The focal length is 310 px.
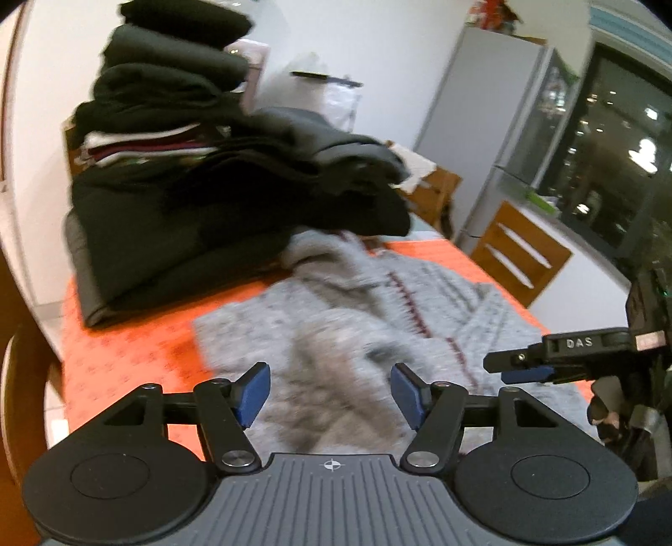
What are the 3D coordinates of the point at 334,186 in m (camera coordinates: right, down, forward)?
(0.004, -0.143, 0.412)

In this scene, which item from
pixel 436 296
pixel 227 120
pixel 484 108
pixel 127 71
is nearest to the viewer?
pixel 127 71

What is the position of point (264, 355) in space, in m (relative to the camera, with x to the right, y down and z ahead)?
(-0.053, 0.051, 0.240)

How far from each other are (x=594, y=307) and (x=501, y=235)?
2.952 feet

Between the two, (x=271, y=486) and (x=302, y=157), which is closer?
(x=271, y=486)

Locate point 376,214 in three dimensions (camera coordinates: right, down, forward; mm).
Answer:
(75, -129, 514)

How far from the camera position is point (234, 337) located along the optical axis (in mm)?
245

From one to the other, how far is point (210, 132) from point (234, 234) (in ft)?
0.515

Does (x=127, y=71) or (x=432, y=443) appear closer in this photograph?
(x=432, y=443)

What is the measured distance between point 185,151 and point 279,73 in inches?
28.54

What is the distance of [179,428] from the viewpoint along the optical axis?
0.213m

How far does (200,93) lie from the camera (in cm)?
33.8

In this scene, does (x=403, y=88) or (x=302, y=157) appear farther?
(x=403, y=88)

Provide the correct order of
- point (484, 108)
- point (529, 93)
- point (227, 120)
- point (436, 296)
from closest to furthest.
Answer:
point (227, 120)
point (436, 296)
point (529, 93)
point (484, 108)

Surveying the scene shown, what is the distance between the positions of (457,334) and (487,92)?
1446 millimetres

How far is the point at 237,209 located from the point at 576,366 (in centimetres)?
36.4

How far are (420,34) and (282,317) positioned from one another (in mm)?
1563

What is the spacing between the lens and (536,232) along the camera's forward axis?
109.8 cm

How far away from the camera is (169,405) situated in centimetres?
8.2

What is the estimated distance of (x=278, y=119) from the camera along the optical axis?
1.372ft

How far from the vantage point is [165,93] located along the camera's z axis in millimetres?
311

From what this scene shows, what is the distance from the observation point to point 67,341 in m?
0.223

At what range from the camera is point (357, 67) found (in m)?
1.091
